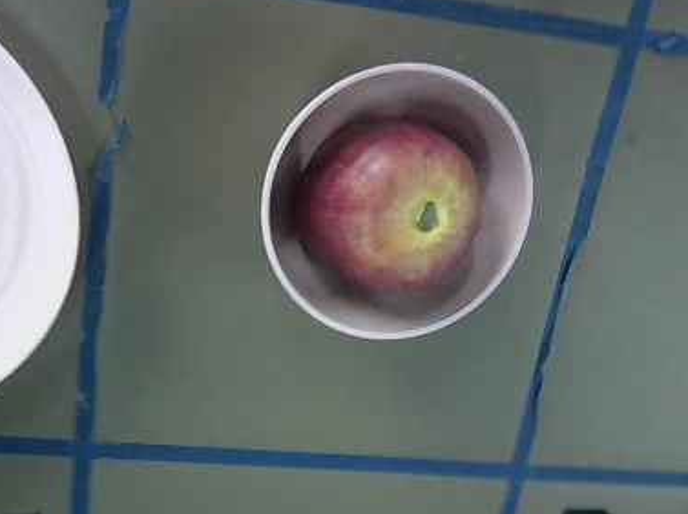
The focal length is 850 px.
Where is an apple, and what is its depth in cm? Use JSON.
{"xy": [387, 205], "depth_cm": 35.1}
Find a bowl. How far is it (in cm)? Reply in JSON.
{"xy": [431, 95], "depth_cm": 37.3}
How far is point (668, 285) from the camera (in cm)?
45.9
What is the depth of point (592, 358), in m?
0.468
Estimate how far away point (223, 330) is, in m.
0.434
